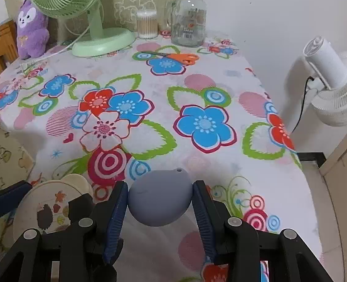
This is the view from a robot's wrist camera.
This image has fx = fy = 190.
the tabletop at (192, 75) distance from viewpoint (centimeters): 32.2
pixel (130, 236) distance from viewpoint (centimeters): 15.1
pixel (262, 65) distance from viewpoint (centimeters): 58.7
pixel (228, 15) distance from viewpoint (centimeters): 46.4
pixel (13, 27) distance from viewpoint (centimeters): 39.5
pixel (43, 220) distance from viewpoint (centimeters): 10.2
